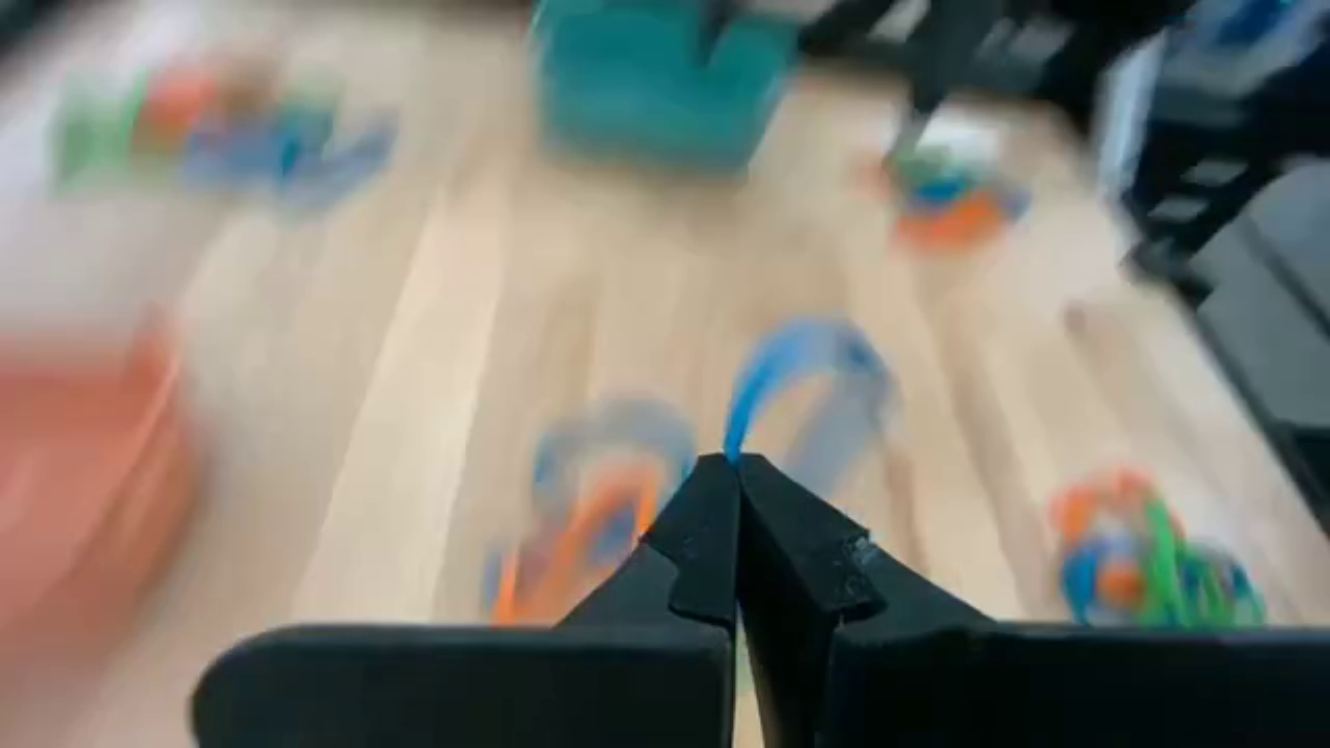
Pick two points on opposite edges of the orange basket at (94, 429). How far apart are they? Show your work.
Physical size ≈ 10.2 cm
Edges: (97, 358), (97, 657)
Apparent size = 657 - 358 = 299 px
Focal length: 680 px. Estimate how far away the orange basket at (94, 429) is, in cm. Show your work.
Distance from the camera = focal length * physical size / apparent size = 680 * 10.2 / 299 = 23.2 cm
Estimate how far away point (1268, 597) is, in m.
0.304
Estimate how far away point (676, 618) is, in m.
0.059
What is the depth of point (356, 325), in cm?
30.8
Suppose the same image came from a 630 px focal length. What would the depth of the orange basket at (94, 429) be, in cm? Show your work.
Distance from the camera = focal length * physical size / apparent size = 630 * 10.2 / 299 = 21.5 cm
